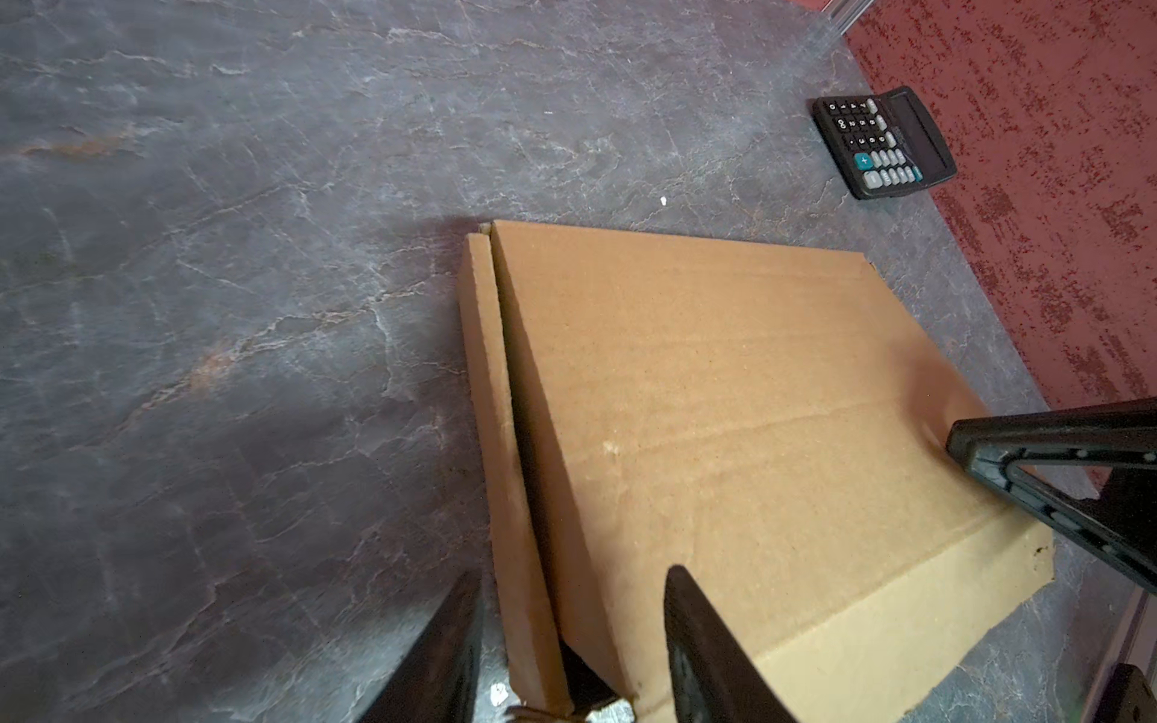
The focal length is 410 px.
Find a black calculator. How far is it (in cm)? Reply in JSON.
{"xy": [881, 134], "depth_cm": 45.1}
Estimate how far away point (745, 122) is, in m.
0.384
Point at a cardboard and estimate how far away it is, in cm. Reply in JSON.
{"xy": [737, 400], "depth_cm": 16.8}
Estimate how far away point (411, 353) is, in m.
0.190
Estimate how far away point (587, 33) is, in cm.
32.6
